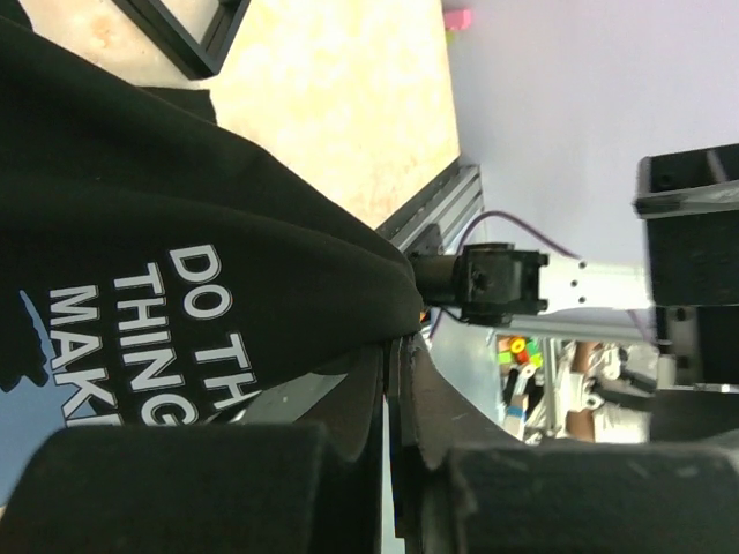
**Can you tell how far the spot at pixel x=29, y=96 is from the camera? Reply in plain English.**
The spot at pixel x=29, y=96 is at a depth of 15.7 centimeters.

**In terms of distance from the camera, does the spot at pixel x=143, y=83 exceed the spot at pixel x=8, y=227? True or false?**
True

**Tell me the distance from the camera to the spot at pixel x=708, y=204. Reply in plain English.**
The z-distance from the camera to the spot at pixel x=708, y=204 is 13.4 centimeters.

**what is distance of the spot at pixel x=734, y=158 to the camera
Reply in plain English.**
Seen from the camera, the spot at pixel x=734, y=158 lies at a depth of 17.2 centimeters.

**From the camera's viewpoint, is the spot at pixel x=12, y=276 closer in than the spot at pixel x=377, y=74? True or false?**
True

